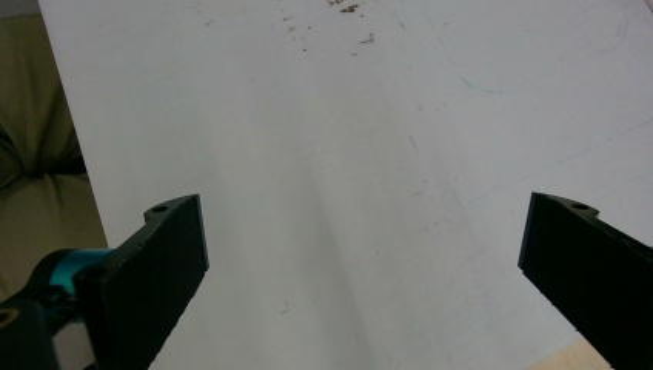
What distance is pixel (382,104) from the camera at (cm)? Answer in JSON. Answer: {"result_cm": 26.9}
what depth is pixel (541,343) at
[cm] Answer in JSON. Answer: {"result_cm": 23.7}
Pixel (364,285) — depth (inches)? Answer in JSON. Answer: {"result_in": 9.4}
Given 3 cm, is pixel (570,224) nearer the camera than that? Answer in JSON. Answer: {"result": false}
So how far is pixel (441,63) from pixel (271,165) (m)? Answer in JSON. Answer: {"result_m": 0.165}
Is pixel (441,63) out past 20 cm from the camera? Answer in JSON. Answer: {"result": true}
